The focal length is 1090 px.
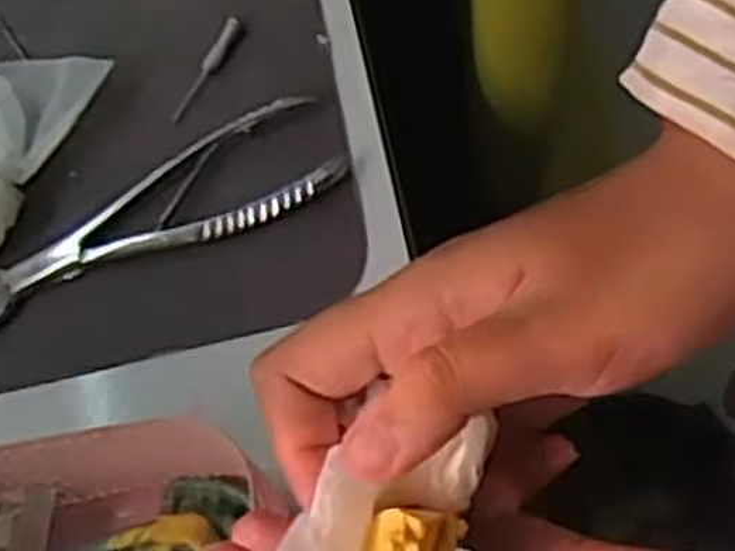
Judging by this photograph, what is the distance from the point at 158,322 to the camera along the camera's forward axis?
52.1cm

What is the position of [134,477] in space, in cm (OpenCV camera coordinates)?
(-9.5, 8.5, 47.4)

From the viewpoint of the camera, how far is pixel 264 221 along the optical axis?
52.6 centimetres

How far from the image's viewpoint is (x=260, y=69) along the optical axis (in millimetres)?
550

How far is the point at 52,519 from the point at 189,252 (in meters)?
0.13

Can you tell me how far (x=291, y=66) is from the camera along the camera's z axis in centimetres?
54.8

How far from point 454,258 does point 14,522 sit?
0.943 ft

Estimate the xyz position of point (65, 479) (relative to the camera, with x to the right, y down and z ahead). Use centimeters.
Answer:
(-12.0, 8.4, 46.7)

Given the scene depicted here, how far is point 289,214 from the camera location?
0.52 m

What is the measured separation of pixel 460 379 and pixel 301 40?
0.37 m

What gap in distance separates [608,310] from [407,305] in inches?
1.78

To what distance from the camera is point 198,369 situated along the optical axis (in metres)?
0.51

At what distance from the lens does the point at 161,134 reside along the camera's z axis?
55.5 centimetres

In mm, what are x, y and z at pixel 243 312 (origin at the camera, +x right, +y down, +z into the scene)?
(-55, 18, 516)

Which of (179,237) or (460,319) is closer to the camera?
(460,319)

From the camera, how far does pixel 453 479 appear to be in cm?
24.7

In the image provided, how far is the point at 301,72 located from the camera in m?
0.55

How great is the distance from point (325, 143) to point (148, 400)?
144 millimetres
